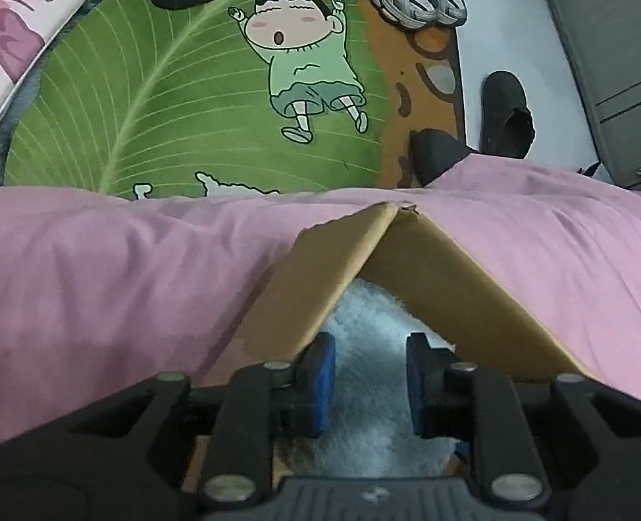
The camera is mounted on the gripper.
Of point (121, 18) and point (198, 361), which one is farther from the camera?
Point (121, 18)
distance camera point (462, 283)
167 millimetres
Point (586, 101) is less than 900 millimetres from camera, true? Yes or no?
No
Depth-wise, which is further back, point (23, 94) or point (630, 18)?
Point (630, 18)
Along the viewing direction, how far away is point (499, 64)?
1047 millimetres
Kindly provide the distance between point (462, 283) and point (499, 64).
1066 millimetres
